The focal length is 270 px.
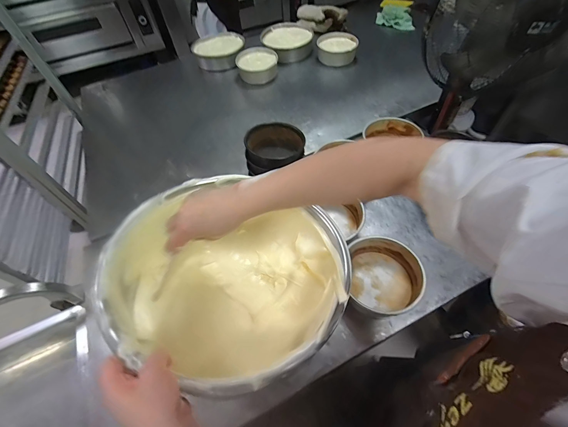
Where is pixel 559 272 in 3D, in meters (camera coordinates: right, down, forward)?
(0.196, 0.042, 0.195)

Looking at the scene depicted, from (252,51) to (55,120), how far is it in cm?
90.3

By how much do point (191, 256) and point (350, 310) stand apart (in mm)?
398

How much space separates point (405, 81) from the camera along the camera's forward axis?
3.910ft

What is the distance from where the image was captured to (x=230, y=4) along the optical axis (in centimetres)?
158.4

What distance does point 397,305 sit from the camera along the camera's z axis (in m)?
0.642

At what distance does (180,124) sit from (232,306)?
0.984m

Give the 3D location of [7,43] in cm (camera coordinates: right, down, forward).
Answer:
(-102.6, -62.8, 101.6)

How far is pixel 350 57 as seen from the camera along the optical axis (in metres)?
1.299

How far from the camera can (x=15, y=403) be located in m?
0.711

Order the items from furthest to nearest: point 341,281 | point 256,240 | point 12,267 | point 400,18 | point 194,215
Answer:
1. point 400,18
2. point 12,267
3. point 256,240
4. point 341,281
5. point 194,215

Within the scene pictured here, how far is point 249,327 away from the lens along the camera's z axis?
1.528 ft

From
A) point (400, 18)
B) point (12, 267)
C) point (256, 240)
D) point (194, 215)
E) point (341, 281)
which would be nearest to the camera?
point (194, 215)

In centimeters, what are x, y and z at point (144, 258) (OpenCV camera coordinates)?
(-24.7, 7.9, 48.5)

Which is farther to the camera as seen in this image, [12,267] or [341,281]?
[12,267]

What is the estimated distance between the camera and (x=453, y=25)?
2.338 feet

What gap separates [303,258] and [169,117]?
1.060 metres

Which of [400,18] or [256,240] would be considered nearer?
[256,240]

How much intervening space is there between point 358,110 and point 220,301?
923 millimetres

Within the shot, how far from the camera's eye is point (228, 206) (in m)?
0.359

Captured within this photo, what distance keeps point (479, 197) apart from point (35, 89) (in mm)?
1544

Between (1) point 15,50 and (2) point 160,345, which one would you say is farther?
(1) point 15,50

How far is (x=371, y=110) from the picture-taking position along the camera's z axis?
3.586 ft
